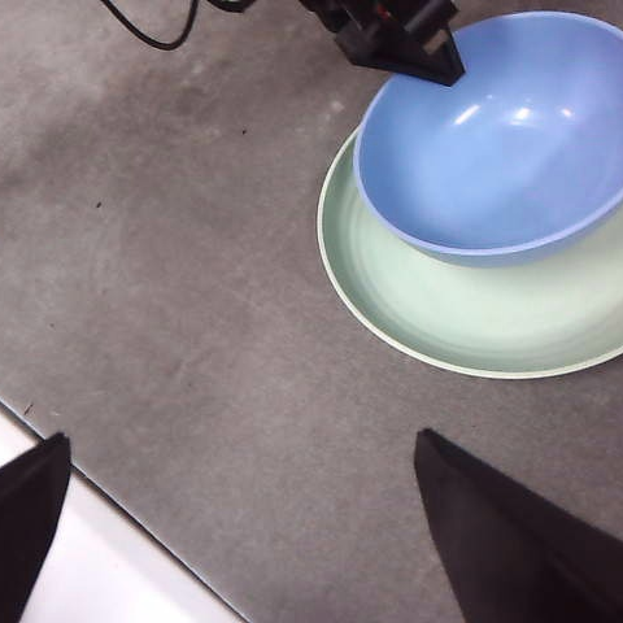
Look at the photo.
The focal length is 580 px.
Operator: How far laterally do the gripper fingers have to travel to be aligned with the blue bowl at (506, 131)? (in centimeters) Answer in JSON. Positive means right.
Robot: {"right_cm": 15.1}
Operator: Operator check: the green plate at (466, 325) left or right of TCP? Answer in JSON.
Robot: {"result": "right"}
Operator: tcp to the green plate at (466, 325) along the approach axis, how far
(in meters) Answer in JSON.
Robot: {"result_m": 0.195}
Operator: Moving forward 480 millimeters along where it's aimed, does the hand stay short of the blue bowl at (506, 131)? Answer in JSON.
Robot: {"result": false}
